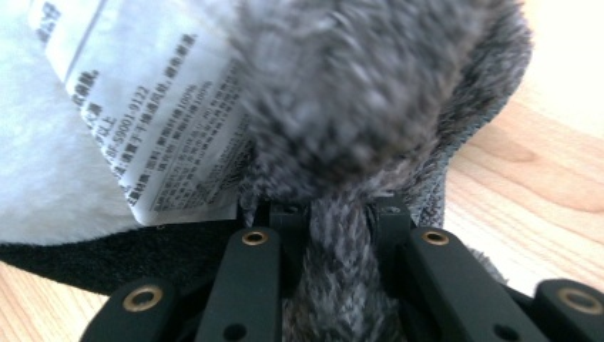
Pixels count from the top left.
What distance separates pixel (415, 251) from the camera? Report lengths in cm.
6.8
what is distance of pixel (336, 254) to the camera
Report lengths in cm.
7.4
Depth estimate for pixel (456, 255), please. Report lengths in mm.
66
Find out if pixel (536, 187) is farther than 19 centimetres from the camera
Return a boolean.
False
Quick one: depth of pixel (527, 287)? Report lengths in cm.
11.3
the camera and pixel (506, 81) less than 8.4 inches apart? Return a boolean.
True
